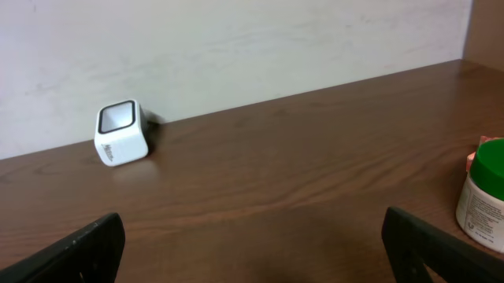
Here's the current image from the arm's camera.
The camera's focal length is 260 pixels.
### How long is a straight line from the fingertips to the green cap in millimeters? Roughly is fine. Leave out the unit.
232

